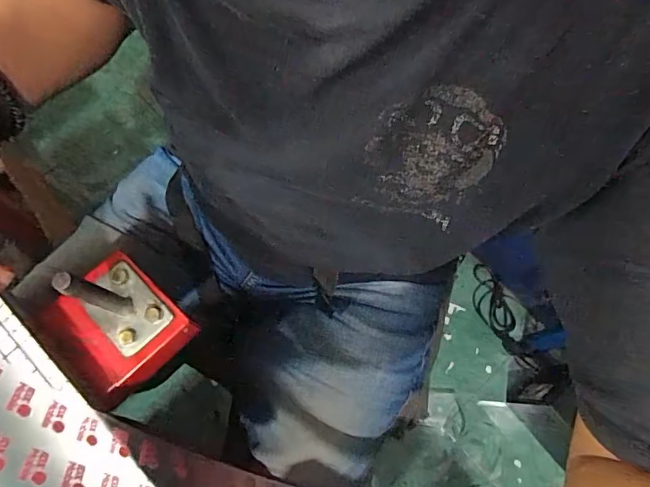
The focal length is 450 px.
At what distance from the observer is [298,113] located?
0.268 m

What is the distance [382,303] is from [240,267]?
159 millimetres

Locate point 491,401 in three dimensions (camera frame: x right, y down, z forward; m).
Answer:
(0.428, 0.406, 1.139)

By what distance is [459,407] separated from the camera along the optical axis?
112.1 centimetres

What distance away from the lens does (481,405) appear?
1.152 metres

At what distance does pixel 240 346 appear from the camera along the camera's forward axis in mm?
497

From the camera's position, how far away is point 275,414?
1.622 ft

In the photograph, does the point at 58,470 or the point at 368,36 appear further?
the point at 58,470

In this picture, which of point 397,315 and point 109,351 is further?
point 397,315

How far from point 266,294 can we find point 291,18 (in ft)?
1.086

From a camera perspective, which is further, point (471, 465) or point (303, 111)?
point (471, 465)

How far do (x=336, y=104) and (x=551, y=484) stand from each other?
3.858ft

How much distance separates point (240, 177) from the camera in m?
0.369

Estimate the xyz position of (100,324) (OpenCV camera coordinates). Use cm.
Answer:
(-15.3, 5.5, 31.1)

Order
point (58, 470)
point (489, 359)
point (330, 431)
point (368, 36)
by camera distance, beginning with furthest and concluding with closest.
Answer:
1. point (489, 359)
2. point (330, 431)
3. point (58, 470)
4. point (368, 36)

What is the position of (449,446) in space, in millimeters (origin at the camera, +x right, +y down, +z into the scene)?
(304, 496, 1085)

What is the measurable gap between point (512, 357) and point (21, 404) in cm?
116.9

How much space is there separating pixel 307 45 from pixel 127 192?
35.8 cm

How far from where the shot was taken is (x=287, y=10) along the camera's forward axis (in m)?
0.198

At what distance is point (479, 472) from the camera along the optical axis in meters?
1.050

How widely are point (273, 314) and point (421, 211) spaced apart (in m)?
0.239

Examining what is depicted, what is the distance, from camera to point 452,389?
1143mm

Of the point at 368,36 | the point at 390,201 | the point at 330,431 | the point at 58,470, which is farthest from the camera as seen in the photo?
the point at 330,431
